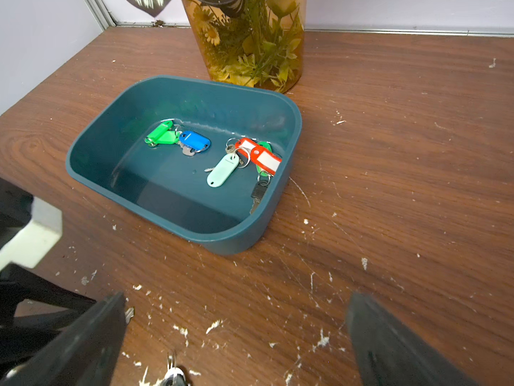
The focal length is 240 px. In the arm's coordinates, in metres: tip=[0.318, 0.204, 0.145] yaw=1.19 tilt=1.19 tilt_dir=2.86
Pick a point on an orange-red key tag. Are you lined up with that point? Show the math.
Orange-red key tag: pixel (262, 159)
Spot straight below the gripper: (264, 352)
Gap right in the image ≈ 0.016 m
Gap up in the image ≈ 0.175 m
Image right, in the arm's axes = (cos(yaw), sin(yaw)) = (cos(1.19), sin(1.19)) = (0.372, 0.928)
Image up, in the arm's axes = (-sin(yaw), cos(yaw)) = (-0.928, 0.372)
Move = gap right × image right + gap up × image up = 0.016 × (0.372, 0.928) + 0.175 × (-0.928, 0.372) = (-0.156, 0.080) m
Goal = tip + move = (0.318, 0.204) + (-0.156, 0.080) = (0.162, 0.284) m
Distance to move = √((-0.156)² + 0.080²) = 0.175 m
Lined up (within 0.02 m)? 0.175 ≥ 0.02, so no
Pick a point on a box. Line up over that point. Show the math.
Box: pixel (222, 242)
Spot straight below the gripper: (264, 352)
Gap right in the image ≈ -0.020 m
Gap up in the image ≈ 0.060 m
Image right, in the arm's axes = (cos(yaw), sin(yaw)) = (cos(1.19), sin(1.19)) = (0.372, 0.928)
Image up, in the arm's axes = (-sin(yaw), cos(yaw)) = (-0.928, 0.372)
Move = gap right × image right + gap up × image up = -0.020 × (0.372, 0.928) + 0.060 × (-0.928, 0.372) = (-0.063, 0.004) m
Goal = tip + move = (0.318, 0.204) + (-0.063, 0.004) = (0.255, 0.208) m
Distance to move = √((-0.063)² + 0.004²) = 0.063 m
Already lined up (within 0.02 m)? 0.063 ≥ 0.02, so no
